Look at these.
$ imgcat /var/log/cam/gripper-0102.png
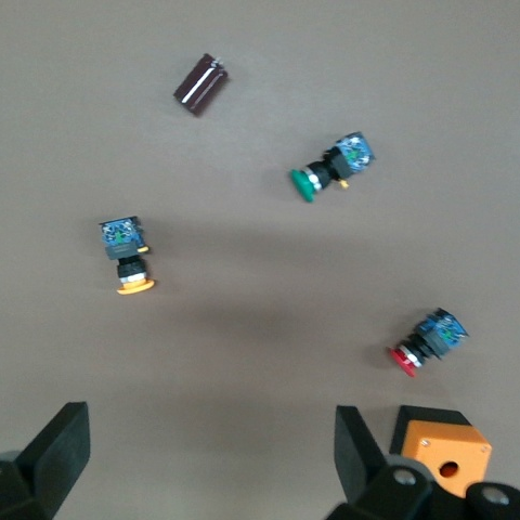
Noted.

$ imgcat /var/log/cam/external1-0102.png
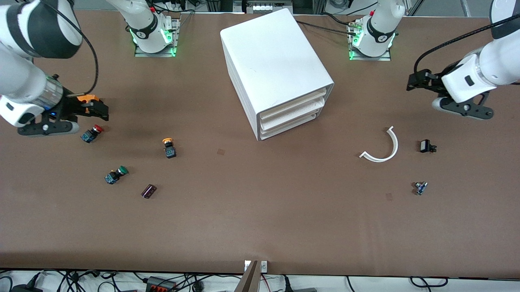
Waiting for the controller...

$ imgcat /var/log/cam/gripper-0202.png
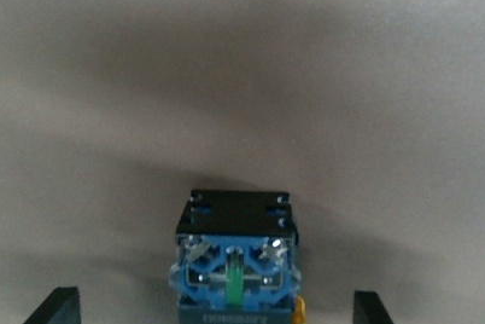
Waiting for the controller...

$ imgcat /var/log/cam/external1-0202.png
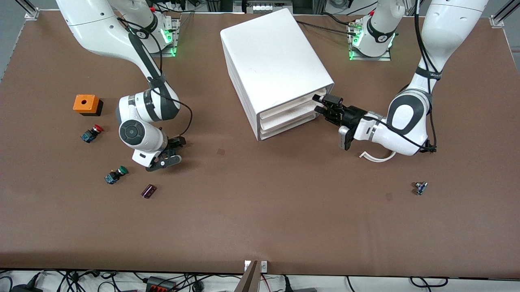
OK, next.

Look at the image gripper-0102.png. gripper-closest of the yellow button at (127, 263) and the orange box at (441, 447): the yellow button
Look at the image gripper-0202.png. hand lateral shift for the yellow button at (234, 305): 0.6 centimeters right
